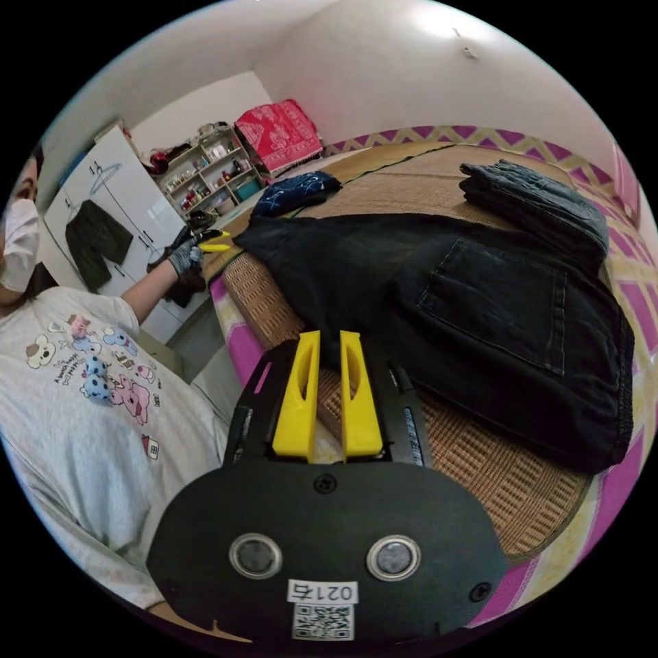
The spot at pixel (449, 277) vs the spot at pixel (197, 301): is the first one nearer the camera? Answer in JSON. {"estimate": true}
In this image, is the spot at pixel (419, 290) over 100 millimetres away from the camera? Answer in JSON. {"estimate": true}
In this picture, how far from the camera is the spot at pixel (396, 323)? Report lengths in millimeters. Answer in JSON. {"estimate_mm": 207}
Roughly how much farther back than the spot at pixel (282, 310) is the spot at pixel (258, 277)? Report lengths in millimeters. Answer in JSON. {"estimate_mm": 104}
How far away does the spot at pixel (484, 397) sit from the point where this was shot? Report lengths in millimeters. Answer in JSON. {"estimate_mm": 130}
Checking: how far is the spot at pixel (396, 323) from the spot at pixel (449, 277)? Report lengths in millimeters. Answer in JSON. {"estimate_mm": 97}
I'd like to know the distance between the spot at pixel (197, 301) and the spot at pixel (484, 397). Report lengths in millimeters. Answer in JSON. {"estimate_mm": 3088}
